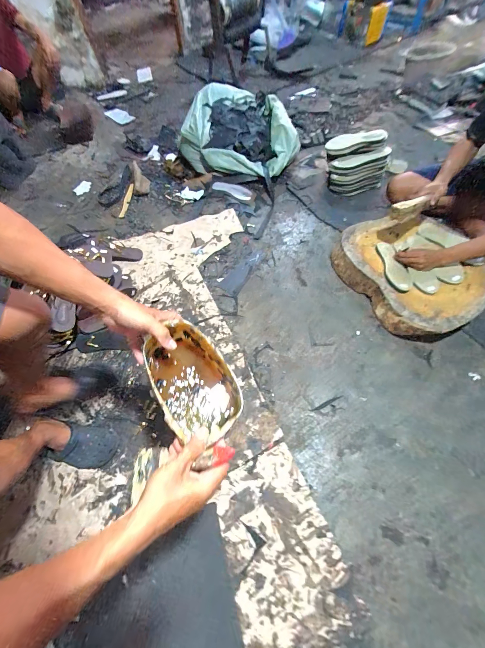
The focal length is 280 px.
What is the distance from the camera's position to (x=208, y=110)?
1403mm

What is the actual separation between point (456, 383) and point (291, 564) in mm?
700

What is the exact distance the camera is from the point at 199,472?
0.404 m

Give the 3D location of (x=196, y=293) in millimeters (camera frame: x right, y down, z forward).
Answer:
(-187, -130, 1107)

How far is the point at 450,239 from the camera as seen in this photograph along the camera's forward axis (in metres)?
1.105

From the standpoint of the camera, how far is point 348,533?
2.541 feet

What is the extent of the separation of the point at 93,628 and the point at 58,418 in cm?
49.3

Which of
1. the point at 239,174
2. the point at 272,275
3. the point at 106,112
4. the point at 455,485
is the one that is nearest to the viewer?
the point at 455,485

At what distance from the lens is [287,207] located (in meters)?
1.340

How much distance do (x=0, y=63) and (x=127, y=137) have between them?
98.6 cm

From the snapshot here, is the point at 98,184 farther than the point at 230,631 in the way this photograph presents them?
Yes

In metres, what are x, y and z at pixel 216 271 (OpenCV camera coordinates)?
(-0.115, -0.230, 1.166)

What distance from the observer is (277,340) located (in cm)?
102.6

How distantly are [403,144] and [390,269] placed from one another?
3.102ft

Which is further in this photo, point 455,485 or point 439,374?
point 439,374

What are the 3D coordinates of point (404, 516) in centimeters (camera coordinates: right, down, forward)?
(40.6, 48.0, 79.1)

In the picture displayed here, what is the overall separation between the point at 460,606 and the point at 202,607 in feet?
1.877

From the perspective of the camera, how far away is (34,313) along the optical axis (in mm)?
471

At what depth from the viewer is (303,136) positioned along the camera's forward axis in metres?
1.626

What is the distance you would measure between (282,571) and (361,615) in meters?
0.177

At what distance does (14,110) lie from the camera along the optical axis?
5.592 feet

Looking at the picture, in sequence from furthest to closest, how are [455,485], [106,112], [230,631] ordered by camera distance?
[106,112] → [455,485] → [230,631]

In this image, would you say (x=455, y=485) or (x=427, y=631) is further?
(x=455, y=485)
